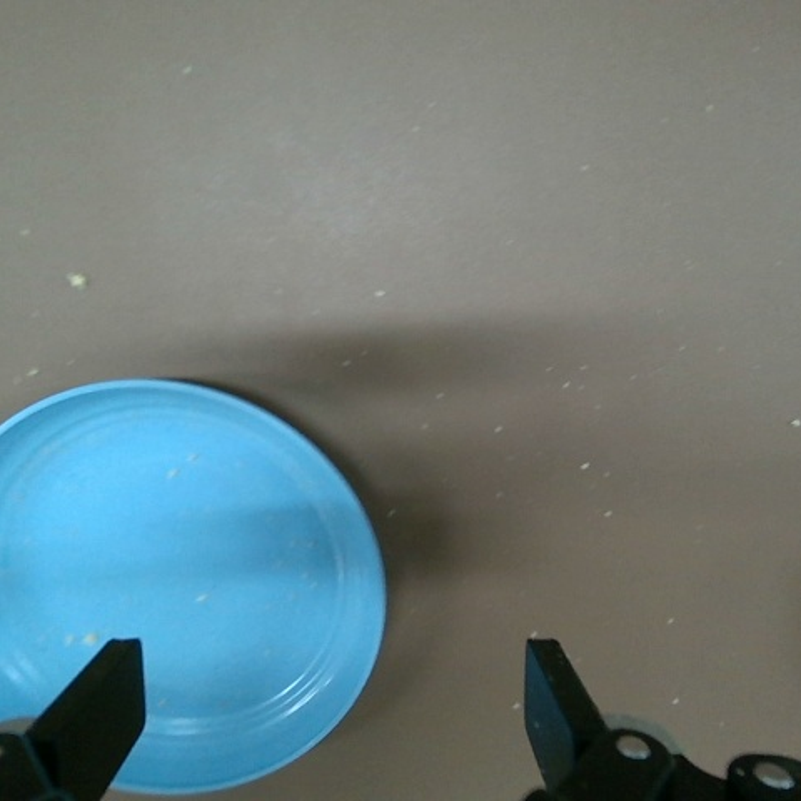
1. how far is the blue plate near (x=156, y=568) off the gripper centerline, left or right in cm?
left: 9.4
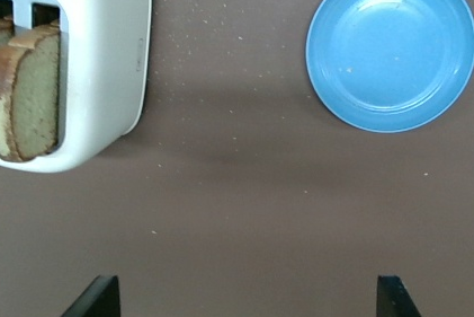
2. how far is the blue plate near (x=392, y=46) off the gripper centerline, left or right in cm?
right: 14.8
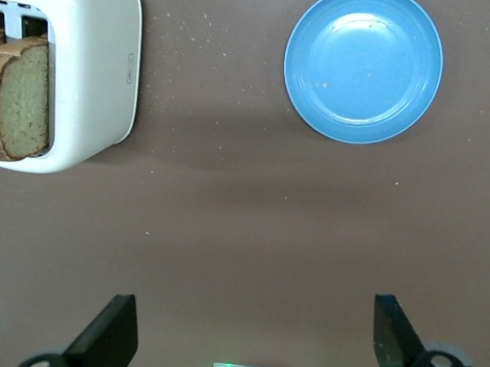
3. how far is the toaster near (x=86, y=43) off the gripper centerline, left or right in cm?
left: 18.2
